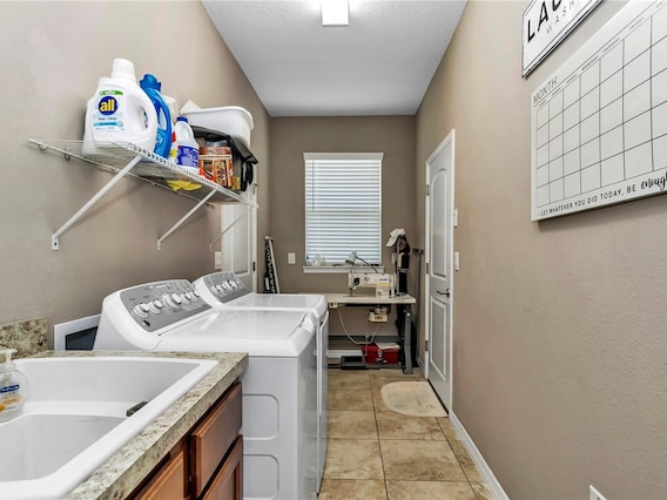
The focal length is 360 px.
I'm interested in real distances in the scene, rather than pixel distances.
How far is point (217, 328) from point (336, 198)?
9.31 ft

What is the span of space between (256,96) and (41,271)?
9.20ft

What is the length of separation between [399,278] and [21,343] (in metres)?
3.23

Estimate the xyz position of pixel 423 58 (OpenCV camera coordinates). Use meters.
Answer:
(0.70, -1.48, 2.76)

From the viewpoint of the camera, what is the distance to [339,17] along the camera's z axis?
222 centimetres

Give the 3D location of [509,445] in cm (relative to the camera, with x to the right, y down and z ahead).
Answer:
(76, 85, 153)

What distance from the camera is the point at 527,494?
1361 mm

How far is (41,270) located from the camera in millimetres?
1046

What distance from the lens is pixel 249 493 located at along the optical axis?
44.2 inches

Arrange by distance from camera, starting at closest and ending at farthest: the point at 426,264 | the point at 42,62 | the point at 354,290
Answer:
the point at 42,62
the point at 426,264
the point at 354,290

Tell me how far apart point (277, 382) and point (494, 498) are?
1316 millimetres

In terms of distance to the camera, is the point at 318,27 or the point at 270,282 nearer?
the point at 318,27

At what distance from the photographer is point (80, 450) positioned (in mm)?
811

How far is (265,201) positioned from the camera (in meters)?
3.77

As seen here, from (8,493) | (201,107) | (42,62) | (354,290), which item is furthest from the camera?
(354,290)

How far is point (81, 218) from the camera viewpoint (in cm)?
120

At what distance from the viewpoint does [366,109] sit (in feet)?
12.3

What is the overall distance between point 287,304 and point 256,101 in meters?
2.35

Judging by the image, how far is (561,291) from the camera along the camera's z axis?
3.76 ft

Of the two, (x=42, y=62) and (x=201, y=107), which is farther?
(x=201, y=107)

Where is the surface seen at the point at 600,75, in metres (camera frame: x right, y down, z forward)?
(0.70, -0.46, 0.93)

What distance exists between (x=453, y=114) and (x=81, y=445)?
8.34 feet

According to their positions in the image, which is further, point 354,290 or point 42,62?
point 354,290
